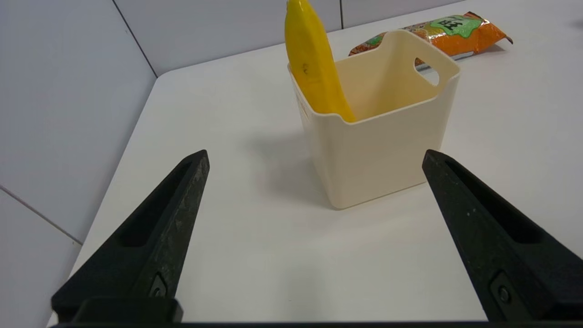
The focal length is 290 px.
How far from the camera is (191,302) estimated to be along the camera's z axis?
264 millimetres

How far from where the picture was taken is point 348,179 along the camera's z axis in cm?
26.0

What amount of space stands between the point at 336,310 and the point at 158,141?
1.167 feet

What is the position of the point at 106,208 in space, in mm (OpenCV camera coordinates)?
(-234, 54, 370)

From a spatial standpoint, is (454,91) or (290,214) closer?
(454,91)

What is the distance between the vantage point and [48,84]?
1.119ft

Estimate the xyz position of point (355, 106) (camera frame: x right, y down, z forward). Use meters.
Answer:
(0.070, -0.065, 0.318)

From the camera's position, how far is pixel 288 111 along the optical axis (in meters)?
0.43

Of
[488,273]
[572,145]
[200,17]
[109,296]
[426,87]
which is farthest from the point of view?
[200,17]

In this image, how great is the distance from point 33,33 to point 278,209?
13.57 inches

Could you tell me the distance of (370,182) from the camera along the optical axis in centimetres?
27.2

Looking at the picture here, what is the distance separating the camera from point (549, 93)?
35.6cm

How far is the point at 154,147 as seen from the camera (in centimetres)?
43.9

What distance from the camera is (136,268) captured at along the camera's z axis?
0.07 metres

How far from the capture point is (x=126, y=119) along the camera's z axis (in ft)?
1.60

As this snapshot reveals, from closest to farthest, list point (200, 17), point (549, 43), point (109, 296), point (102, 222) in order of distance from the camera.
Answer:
point (109, 296) < point (102, 222) < point (549, 43) < point (200, 17)

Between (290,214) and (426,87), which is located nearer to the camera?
(426,87)

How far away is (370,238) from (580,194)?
0.19 meters

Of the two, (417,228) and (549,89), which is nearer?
(417,228)

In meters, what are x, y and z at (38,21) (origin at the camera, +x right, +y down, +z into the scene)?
(-0.299, -0.171, 0.345)

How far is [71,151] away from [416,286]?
40.7 centimetres

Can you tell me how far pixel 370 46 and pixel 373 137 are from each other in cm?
26.6

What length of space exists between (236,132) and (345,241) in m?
0.23
